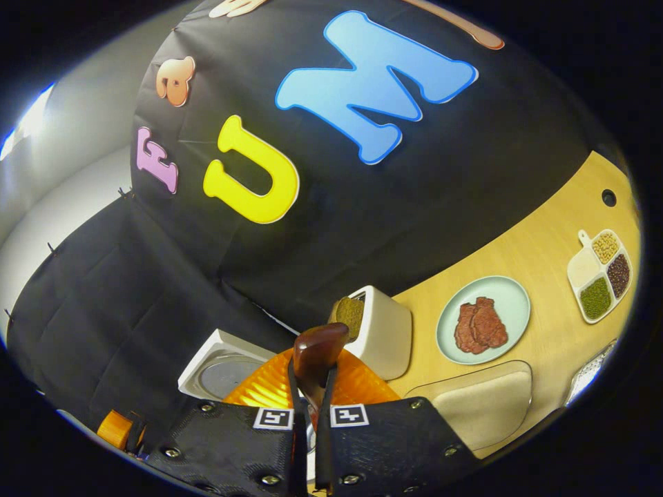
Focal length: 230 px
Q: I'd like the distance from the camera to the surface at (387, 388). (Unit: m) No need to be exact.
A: The surface at (387, 388) sits about 0.08 m away.
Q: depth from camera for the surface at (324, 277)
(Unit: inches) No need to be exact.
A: Close to 26 in.
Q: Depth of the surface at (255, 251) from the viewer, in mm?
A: Its depth is about 674 mm.
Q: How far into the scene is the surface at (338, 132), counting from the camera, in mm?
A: Somewhere near 375 mm.
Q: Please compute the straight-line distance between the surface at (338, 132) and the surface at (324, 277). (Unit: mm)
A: About 454 mm, straight-line.
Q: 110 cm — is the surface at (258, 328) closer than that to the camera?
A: yes
